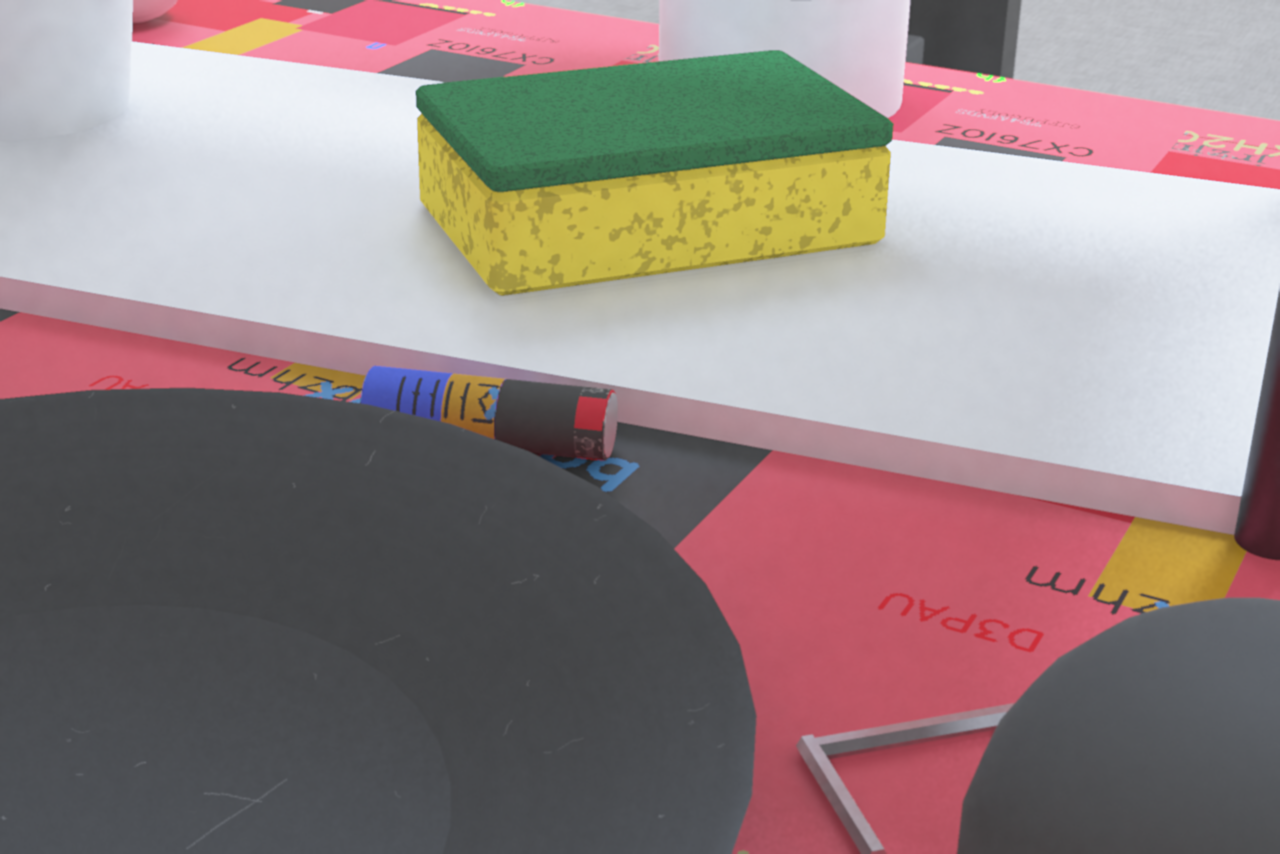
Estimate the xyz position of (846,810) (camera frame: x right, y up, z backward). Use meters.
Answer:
(0.030, -0.056, -0.279)

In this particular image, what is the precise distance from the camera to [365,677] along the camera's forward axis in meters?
0.305

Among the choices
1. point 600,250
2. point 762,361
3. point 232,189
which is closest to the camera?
point 762,361

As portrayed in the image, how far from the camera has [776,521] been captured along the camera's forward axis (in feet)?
1.179

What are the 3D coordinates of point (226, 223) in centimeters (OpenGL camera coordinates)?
(-10.2, 5.0, -46.9)

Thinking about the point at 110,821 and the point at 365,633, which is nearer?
the point at 110,821

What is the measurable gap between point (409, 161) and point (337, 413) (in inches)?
7.09

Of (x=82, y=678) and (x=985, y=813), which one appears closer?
(x=985, y=813)

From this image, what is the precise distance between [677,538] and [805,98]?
6.00 inches

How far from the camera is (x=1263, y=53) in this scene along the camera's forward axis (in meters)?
3.787

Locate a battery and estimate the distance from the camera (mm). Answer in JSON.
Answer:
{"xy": [503, 409], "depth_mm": 374}

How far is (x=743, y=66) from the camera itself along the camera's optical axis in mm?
486

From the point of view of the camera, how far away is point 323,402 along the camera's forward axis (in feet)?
1.141

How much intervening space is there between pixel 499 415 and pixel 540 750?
0.353 feet

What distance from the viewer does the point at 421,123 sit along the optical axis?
46.6 cm

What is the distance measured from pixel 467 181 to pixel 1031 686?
24.4cm

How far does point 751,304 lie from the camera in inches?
16.89

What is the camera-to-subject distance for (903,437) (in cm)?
37.3
